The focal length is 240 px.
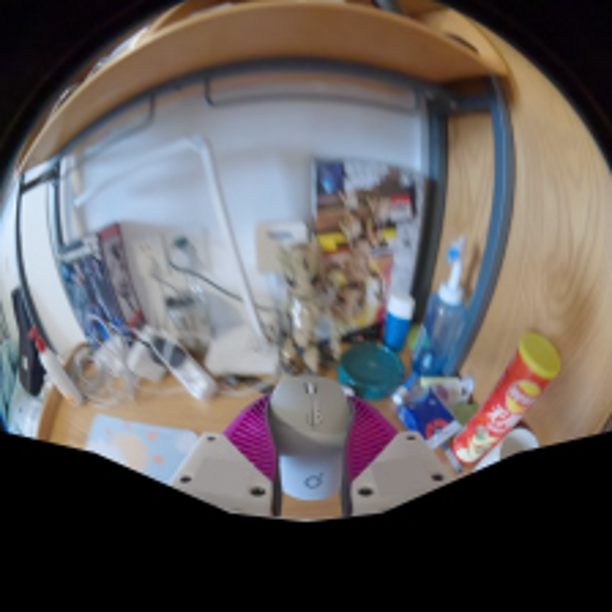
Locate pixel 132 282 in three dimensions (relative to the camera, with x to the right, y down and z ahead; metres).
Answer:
(-0.398, -0.051, 0.437)

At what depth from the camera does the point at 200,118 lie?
0.297 metres

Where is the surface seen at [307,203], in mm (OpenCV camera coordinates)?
(2, -185, 409)

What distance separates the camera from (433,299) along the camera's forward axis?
348mm

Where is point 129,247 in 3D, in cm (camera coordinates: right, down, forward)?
(-38.0, -12.5, 39.7)

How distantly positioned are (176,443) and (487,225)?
0.607 m

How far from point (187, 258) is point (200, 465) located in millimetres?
434

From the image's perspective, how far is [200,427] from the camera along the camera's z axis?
0.322 meters

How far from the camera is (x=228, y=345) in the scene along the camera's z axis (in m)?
0.463

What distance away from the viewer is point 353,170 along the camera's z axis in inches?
12.56

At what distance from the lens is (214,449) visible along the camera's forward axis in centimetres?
8.4

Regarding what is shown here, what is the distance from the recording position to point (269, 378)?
0.413 metres

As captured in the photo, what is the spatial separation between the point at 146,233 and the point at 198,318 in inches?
8.40

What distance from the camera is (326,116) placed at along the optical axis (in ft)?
1.061

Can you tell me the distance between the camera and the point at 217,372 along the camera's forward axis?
0.402 meters

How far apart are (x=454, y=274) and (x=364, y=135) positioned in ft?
0.962

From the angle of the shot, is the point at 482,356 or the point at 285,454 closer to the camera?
the point at 285,454

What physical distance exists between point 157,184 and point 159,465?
19.43 inches

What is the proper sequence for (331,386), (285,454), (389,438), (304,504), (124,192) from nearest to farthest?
(389,438) → (285,454) → (331,386) → (304,504) → (124,192)

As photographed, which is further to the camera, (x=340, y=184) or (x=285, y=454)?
(x=340, y=184)

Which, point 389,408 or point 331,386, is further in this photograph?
point 389,408

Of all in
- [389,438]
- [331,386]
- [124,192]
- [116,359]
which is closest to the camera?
[389,438]

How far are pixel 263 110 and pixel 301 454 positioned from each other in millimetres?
473
